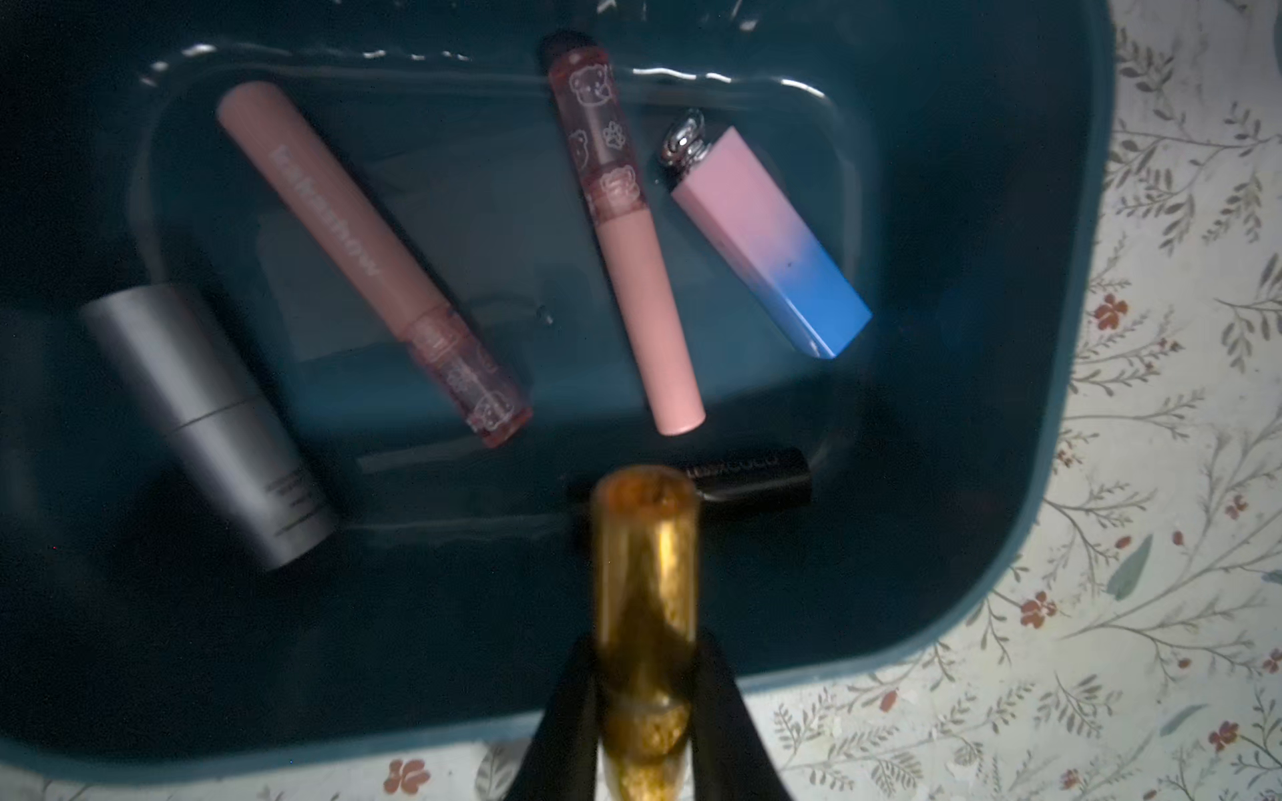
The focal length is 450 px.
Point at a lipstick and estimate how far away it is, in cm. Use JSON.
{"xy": [576, 62], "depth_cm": 11.2}
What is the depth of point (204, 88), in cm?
11.3
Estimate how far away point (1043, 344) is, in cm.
10.0
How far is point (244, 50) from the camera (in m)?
0.11
